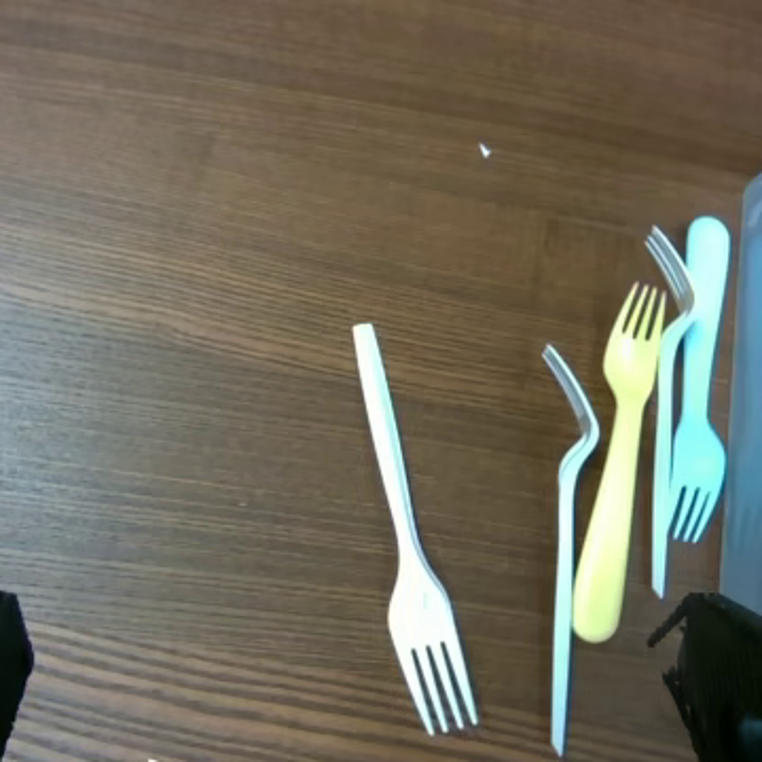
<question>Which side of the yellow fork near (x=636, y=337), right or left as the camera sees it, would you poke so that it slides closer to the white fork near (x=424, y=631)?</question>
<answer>right</answer>
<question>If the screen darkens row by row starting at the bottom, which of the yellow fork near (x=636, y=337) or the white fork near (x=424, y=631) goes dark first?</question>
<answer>the white fork</answer>
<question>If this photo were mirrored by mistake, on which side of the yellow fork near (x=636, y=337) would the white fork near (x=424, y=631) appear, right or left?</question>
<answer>right</answer>
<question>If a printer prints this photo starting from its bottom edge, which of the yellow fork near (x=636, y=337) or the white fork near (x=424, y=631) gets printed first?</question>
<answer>the white fork</answer>
